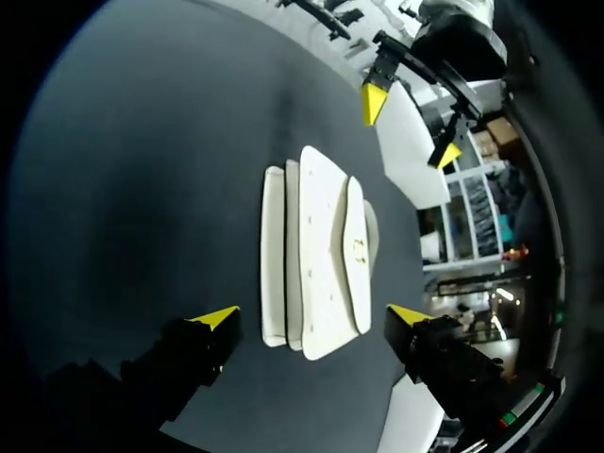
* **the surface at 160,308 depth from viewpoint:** 11.5 cm
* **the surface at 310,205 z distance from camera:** 17.8 cm
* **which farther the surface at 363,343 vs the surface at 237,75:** The surface at 363,343
